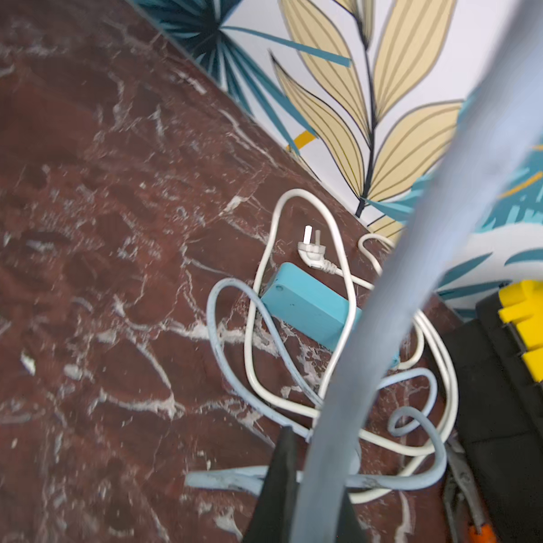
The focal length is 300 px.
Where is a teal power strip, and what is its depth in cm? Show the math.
Location: (300, 300)
Opposite edges: (270, 282), (343, 326)
Apparent size = √((343 − 270)² + (326 − 282)²) = 85 px
Physical size ≈ 8.5 cm
Distance from the camera = focal length × physical size ÷ apparent size = 300 × 8.5 ÷ 85 = 30.0 cm
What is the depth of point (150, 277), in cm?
28.9
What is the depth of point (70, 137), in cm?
31.9
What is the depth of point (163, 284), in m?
0.292
